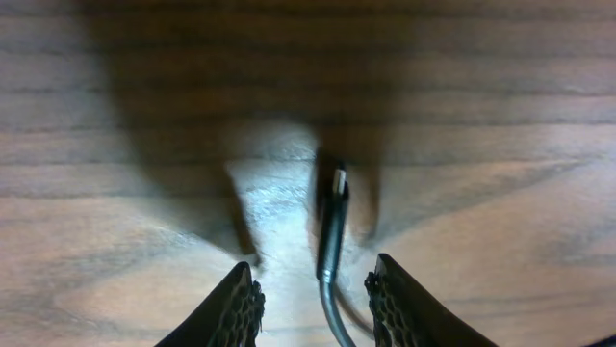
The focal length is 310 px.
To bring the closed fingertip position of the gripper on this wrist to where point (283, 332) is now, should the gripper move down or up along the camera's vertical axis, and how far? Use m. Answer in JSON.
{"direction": "down", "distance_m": 0.032}

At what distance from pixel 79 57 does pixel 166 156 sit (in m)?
0.03

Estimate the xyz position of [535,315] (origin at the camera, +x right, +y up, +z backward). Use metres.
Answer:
(0.116, -0.072, -0.156)

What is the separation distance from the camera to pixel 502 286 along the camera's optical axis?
135 millimetres

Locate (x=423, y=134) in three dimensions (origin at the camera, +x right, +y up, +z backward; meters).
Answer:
(0.032, 0.010, -0.084)

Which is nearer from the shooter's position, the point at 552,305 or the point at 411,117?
the point at 411,117

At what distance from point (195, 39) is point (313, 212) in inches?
2.20

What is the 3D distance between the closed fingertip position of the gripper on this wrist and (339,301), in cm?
3.6

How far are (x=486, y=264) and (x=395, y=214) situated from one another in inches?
2.16

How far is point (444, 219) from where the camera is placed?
0.343 feet

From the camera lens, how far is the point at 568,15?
0.07m

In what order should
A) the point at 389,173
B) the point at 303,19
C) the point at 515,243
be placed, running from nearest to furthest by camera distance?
the point at 303,19 → the point at 389,173 → the point at 515,243

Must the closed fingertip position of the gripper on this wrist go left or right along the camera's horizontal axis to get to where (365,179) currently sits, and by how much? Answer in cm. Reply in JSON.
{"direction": "right", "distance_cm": 1.7}

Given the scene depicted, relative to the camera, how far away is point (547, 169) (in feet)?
0.32

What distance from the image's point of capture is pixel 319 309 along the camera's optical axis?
4.91 inches

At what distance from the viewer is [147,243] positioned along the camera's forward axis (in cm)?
9.2

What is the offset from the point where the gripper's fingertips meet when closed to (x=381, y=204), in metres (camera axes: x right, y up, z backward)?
(0.024, 0.025, -0.002)

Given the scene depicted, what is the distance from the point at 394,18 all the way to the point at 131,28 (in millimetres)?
53

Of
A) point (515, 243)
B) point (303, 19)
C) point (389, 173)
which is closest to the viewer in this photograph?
point (303, 19)

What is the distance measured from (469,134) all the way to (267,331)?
0.348 feet

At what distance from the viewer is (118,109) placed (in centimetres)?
6.9

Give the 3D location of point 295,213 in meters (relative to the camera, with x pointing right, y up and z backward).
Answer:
(-0.003, -0.012, -0.094)

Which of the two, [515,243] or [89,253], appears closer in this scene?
[89,253]

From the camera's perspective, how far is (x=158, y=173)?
0.08m

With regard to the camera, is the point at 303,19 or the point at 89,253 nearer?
the point at 303,19

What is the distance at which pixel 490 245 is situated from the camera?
0.12 m

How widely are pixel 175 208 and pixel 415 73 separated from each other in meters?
0.07
